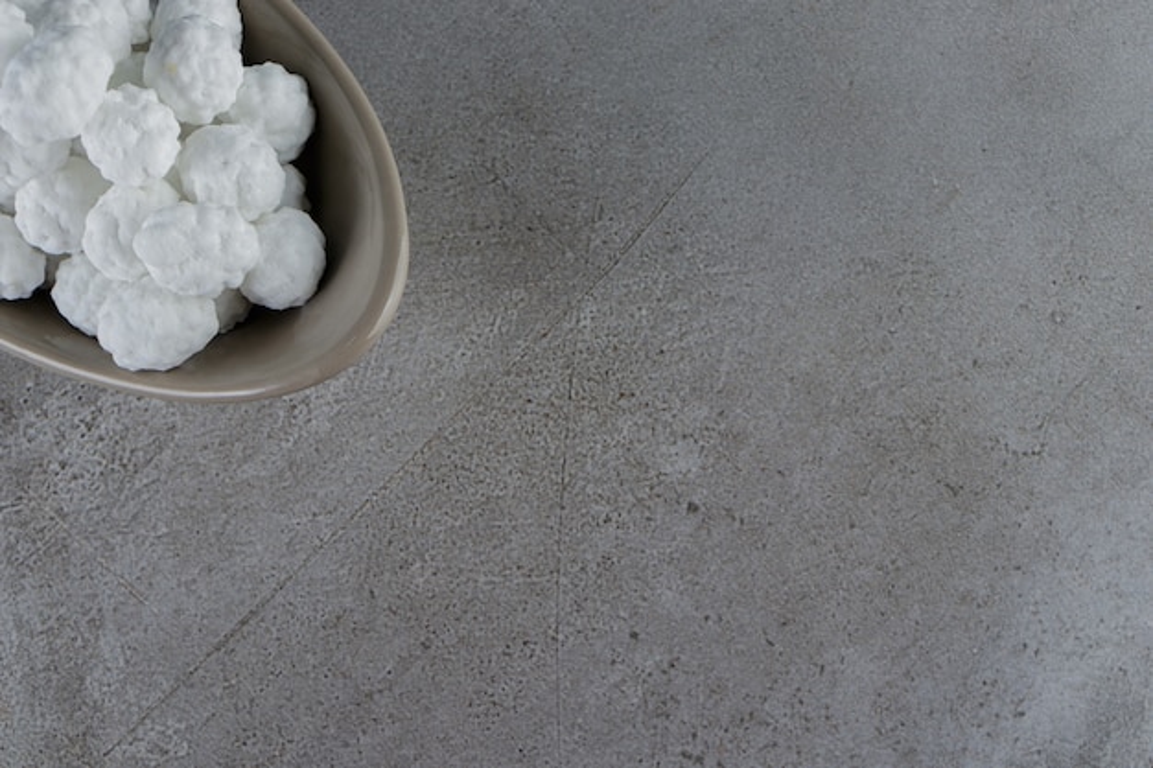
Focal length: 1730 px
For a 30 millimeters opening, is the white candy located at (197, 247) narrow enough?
yes

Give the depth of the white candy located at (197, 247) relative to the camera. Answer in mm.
~315 millimeters

